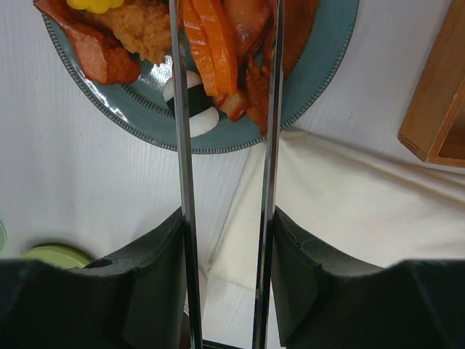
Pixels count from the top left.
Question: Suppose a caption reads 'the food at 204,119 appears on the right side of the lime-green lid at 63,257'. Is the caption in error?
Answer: no

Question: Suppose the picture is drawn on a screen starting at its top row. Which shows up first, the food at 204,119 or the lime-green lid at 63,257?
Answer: the food

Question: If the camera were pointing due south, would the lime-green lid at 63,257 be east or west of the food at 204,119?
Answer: east

